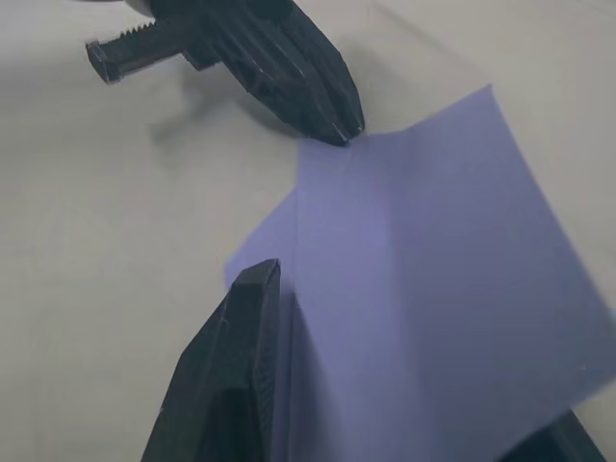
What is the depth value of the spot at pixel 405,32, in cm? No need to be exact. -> 19 cm
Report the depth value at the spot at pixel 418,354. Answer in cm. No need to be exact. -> 9 cm
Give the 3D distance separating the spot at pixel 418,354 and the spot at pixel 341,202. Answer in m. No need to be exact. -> 0.05 m
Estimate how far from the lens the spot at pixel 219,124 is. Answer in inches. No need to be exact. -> 6 in
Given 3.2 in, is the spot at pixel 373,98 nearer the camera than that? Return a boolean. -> False
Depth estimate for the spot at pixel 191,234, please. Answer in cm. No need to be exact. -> 13 cm
